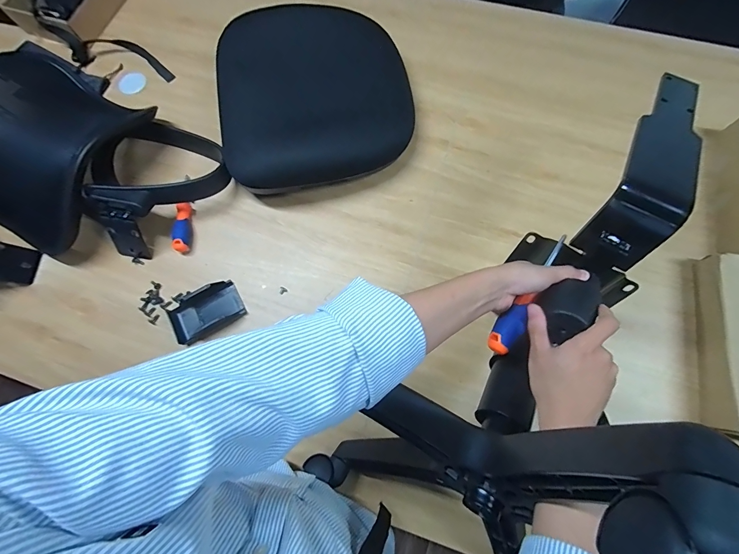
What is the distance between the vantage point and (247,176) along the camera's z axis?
2.303 ft

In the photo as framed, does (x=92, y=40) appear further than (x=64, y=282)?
Yes

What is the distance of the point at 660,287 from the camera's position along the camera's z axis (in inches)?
26.01

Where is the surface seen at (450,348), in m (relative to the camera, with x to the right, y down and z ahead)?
(0.144, 0.128, 0.613)

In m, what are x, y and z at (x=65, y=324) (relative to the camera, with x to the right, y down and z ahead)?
(-0.620, 0.097, 0.698)

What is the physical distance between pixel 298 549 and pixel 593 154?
2.882 feet

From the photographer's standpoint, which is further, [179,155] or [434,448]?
[179,155]

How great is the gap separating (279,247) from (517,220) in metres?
0.495

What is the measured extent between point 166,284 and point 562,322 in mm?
714

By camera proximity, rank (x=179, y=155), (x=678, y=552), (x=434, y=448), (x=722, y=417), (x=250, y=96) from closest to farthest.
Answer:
(x=678, y=552)
(x=434, y=448)
(x=722, y=417)
(x=250, y=96)
(x=179, y=155)

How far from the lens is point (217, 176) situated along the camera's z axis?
70.8cm

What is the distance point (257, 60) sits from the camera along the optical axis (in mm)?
709

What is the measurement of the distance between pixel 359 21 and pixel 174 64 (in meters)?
0.509

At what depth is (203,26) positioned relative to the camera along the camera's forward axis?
0.937 m

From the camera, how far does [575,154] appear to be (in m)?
0.756

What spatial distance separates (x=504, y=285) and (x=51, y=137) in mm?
1061

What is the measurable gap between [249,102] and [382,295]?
1.944 ft

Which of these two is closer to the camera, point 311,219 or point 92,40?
point 311,219

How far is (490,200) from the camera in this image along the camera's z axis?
2.372 feet

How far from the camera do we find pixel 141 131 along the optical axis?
2.460ft

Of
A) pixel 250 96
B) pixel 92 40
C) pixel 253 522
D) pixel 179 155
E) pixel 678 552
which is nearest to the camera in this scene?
pixel 678 552

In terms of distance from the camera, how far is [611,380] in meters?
0.352

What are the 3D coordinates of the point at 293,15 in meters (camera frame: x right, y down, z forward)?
(-0.169, -0.582, 0.760)
